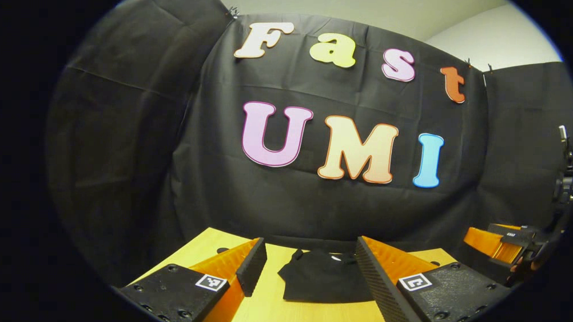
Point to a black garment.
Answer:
(325, 279)

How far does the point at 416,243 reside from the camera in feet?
2.215

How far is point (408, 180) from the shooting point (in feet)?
2.287

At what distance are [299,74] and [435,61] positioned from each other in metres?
0.802

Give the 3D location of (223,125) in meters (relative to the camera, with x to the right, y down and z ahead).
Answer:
(-0.279, -0.171, 0.750)

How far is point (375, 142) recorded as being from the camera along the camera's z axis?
68.3 centimetres

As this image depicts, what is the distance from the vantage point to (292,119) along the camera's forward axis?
2.303ft

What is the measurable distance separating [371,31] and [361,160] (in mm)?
796

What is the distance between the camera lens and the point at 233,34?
2.325ft

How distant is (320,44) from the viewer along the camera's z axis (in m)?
0.677

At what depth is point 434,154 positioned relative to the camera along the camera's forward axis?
0.642 metres

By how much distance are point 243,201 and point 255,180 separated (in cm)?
13.2

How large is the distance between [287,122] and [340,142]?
0.235 m

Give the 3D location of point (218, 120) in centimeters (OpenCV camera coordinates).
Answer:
(-30.7, -19.6, 75.1)

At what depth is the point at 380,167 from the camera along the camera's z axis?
0.704 meters
